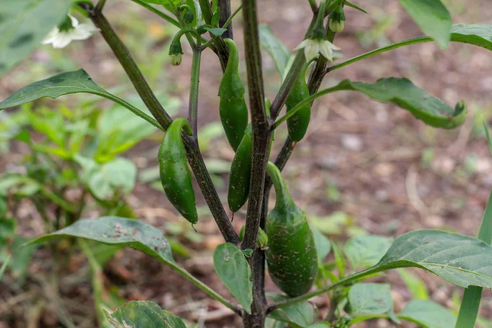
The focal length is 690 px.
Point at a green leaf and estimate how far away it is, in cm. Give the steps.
Location: (117, 235)
Endpoints: (29, 242), (168, 243)
Span in the image = √((168 - 29)² + (243 - 242)²) = 139 px
True span ≈ 9.5 cm
Distance = focal length × true span / span in the image = 690 × 9.5 / 139 = 47.2 cm
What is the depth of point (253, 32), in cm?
33.7
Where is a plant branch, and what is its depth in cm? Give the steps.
Location: (165, 122)
Endpoints: (86, 6), (238, 242)
Span in the image = √((238 - 86)² + (242 - 6)²) = 281 px
True span ≈ 15.6 cm
Distance = focal length × true span / span in the image = 690 × 15.6 / 281 = 38.3 cm
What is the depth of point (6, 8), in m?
0.30
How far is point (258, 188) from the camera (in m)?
0.40
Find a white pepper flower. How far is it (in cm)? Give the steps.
Location: (69, 32)
Endpoints: (42, 41), (93, 25)
Span in the image = √((93 - 42)² + (41 - 25)²) = 53 px
True span ≈ 3.0 cm
Distance = focal length × true span / span in the image = 690 × 3.0 / 53 = 39.1 cm
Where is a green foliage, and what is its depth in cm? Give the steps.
Location: (234, 273)
Endpoints: (221, 244), (250, 313)
Span in the image = √((250 - 221)² + (313 - 244)²) = 75 px
True span ≈ 4.0 cm
Distance = focal length × true span / span in the image = 690 × 4.0 / 75 = 36.8 cm
